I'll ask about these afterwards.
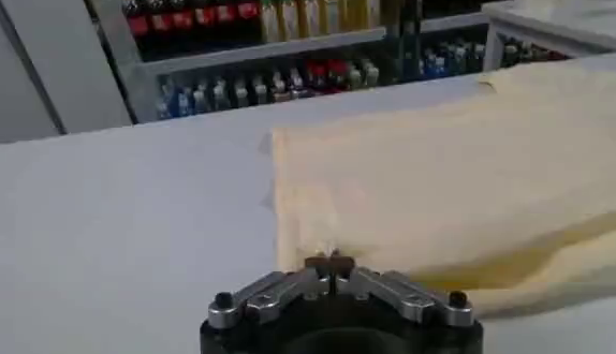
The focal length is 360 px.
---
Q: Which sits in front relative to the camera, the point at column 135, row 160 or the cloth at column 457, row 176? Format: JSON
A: {"result": "cloth at column 457, row 176"}
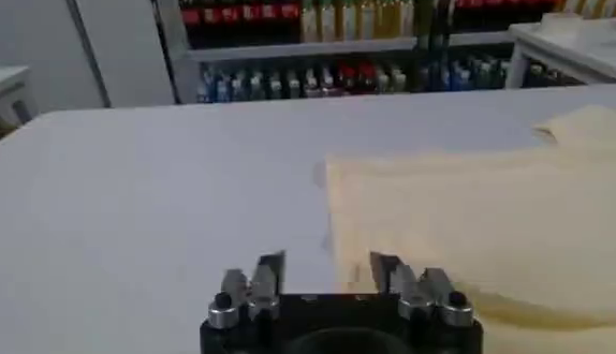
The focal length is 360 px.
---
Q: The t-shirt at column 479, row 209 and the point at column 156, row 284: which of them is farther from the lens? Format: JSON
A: {"result": "t-shirt at column 479, row 209"}
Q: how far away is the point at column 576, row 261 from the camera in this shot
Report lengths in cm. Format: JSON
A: {"result_cm": 33}
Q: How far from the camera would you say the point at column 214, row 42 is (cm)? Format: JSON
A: {"result_cm": 130}
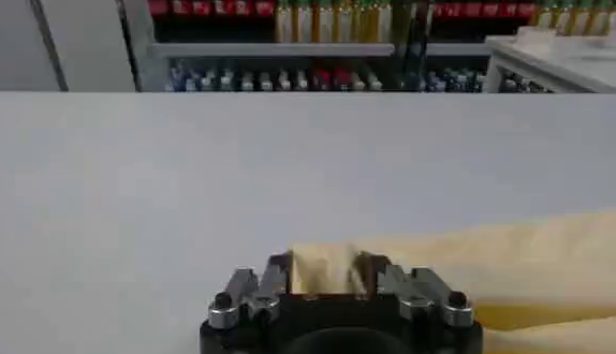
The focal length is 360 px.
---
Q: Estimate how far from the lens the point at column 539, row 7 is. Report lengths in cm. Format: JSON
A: {"result_cm": 130}
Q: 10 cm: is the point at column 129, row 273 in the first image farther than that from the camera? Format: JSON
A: {"result": true}
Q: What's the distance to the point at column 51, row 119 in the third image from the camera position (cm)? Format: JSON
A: {"result_cm": 50}
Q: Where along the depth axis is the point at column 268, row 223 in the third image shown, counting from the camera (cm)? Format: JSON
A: {"result_cm": 33}
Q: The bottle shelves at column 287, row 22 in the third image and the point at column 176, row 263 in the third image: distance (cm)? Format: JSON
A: {"result_cm": 112}
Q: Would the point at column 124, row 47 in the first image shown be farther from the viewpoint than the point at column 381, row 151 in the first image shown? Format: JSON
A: {"result": true}
